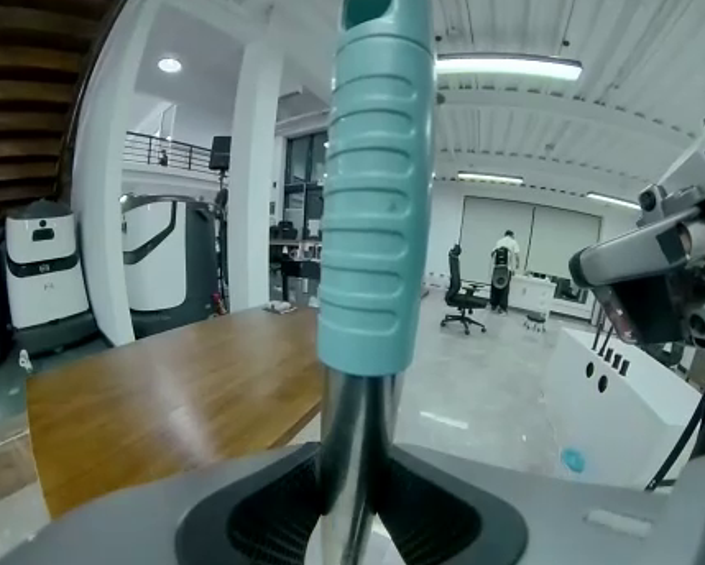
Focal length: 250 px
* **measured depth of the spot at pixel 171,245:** 1.53 m
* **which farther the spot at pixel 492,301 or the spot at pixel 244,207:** the spot at pixel 492,301
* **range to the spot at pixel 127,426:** 0.27 m
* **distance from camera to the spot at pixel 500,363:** 2.33 m
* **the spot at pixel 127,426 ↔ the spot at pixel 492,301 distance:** 5.42 m
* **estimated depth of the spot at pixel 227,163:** 2.15 m
